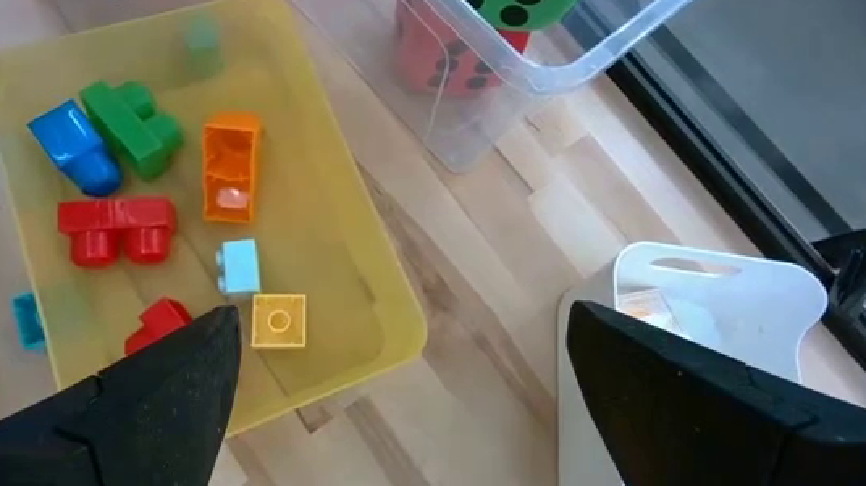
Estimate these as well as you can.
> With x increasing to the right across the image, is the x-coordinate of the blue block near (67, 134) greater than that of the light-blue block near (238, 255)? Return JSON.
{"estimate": "no"}
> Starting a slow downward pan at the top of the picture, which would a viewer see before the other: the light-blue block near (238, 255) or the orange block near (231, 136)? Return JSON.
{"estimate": "the orange block"}
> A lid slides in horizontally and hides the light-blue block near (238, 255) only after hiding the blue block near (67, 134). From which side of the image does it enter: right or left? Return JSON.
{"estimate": "left"}
